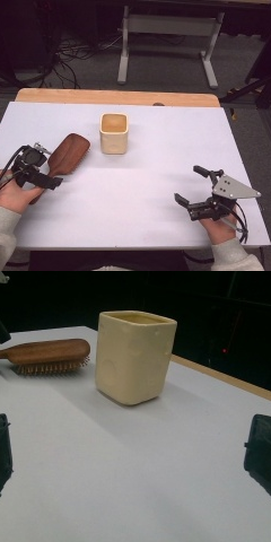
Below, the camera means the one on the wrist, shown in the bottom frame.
> What's the distance from my viewpoint to the cup at x=133, y=356? Reply in plain English.
I'd say 11.5 inches.
> Give me the width of the cup at x=133, y=356, please. Reply in plain English.
I'd put it at 3.9 inches.
